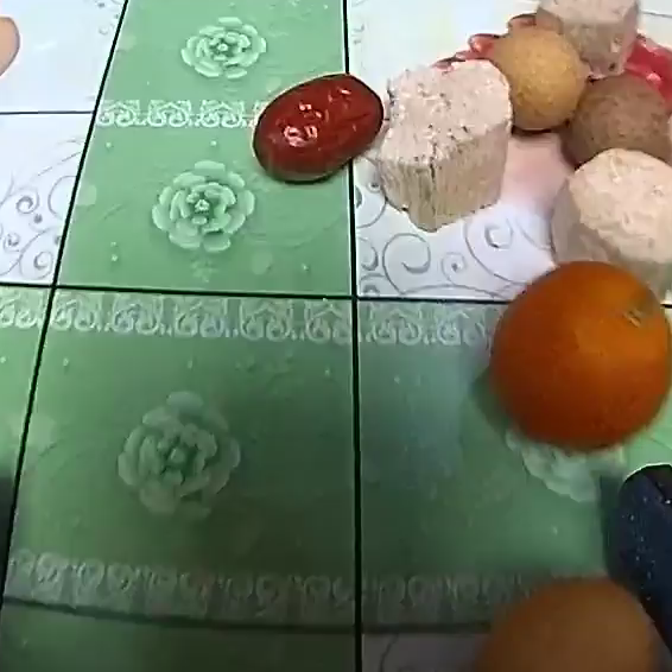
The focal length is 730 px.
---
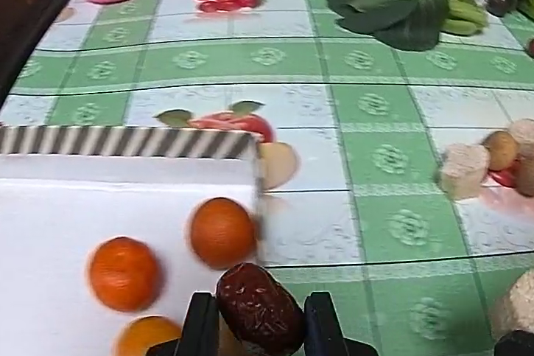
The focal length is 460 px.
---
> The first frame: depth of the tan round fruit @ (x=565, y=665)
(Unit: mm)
83 mm from the camera.
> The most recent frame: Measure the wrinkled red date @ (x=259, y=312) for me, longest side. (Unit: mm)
It's about 29 mm long.
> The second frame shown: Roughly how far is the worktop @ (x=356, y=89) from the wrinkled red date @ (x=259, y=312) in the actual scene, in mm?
My estimate is 221 mm.
